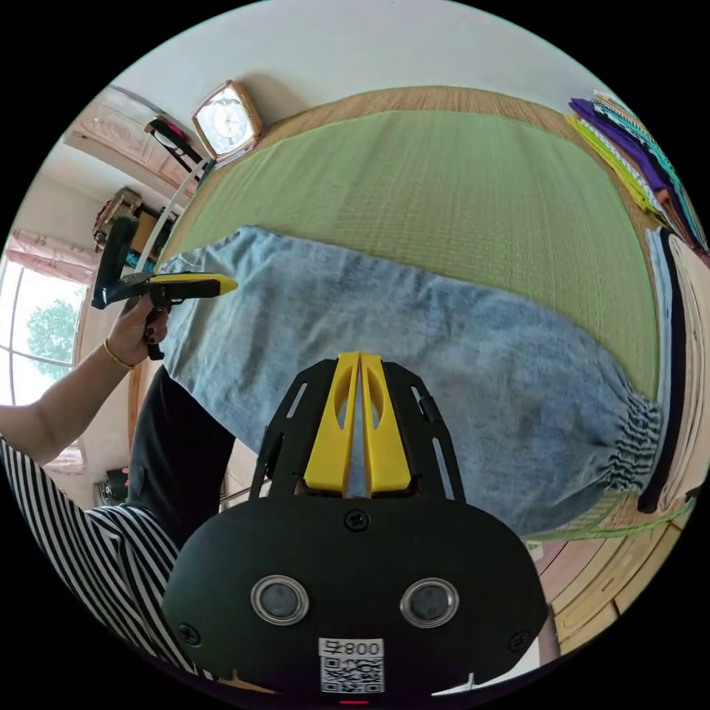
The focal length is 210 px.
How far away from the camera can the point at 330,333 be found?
0.24 meters

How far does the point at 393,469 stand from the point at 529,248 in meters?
0.29

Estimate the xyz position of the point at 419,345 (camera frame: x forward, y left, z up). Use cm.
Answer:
(20.2, -6.2, 1.6)

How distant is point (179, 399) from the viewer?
0.33 m

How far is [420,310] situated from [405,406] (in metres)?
0.15

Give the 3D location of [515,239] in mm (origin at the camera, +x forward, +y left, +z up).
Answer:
(185, -196, 151)

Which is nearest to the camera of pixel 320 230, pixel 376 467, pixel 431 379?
pixel 376 467

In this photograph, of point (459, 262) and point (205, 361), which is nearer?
point (459, 262)

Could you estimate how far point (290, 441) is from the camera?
0.231 ft

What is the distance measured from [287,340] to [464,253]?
0.24 metres

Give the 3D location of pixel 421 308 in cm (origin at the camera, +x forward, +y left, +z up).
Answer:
(20.8, -6.7, 5.6)

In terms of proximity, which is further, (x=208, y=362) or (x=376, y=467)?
(x=208, y=362)

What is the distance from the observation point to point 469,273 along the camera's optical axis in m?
0.20

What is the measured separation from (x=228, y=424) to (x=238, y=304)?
0.19m

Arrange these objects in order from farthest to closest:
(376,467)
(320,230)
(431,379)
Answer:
1. (320,230)
2. (431,379)
3. (376,467)

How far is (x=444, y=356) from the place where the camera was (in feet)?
0.63

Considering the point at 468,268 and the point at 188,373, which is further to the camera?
the point at 188,373

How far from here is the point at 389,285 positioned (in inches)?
8.75

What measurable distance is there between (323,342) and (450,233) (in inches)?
8.16

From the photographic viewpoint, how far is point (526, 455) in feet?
0.49

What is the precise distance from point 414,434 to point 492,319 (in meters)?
0.17

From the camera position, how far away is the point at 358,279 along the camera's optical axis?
235mm

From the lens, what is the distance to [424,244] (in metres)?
0.22
